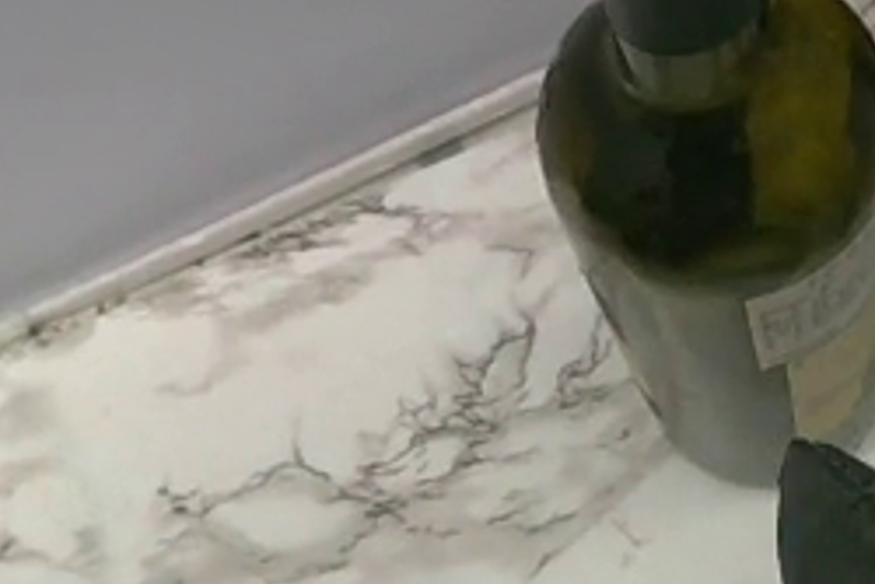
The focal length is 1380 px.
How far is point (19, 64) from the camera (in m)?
0.437
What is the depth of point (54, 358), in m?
0.536
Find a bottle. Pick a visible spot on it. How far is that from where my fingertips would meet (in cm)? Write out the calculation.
Where the fingertips would meet: pixel (369, 484), depth ≈ 14.9 cm
Bottle: pixel (719, 99), depth ≈ 25.1 cm
Forward = object depth − fingertip depth = 25.1 − 14.9 = 10.2 cm
Right of the fingertips ≈ 6.0 cm
Down from the fingertips ≈ -5.7 cm
Total distance = √(forward² + right² + down²) = √(10.2² + 6.0² + (-5.7)²) = 13.1 cm
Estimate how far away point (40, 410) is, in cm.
52.9
